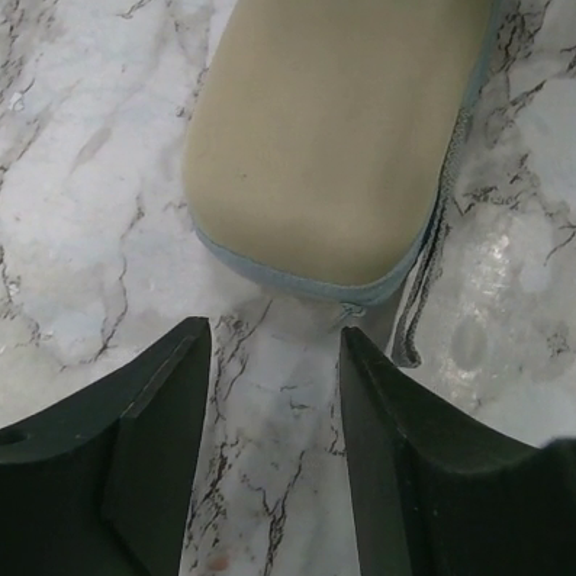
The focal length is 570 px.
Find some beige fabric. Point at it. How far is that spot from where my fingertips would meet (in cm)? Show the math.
Where the fingertips would meet: at (269, 342), depth ≈ 14.9 cm
Beige fabric: at (327, 110), depth ≈ 13.9 cm
Forward = object depth − fingertip depth = 13.9 − 14.9 = -1.0 cm
Right of the fingertips ≈ 1.4 cm
Down from the fingertips ≈ -5.8 cm
Distance = √(forward² + right² + down²) = √((-1.0)² + 1.4² + (-5.8)²) = 6.0 cm
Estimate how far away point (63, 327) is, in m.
0.174
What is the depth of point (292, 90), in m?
0.141
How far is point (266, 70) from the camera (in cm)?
14.3
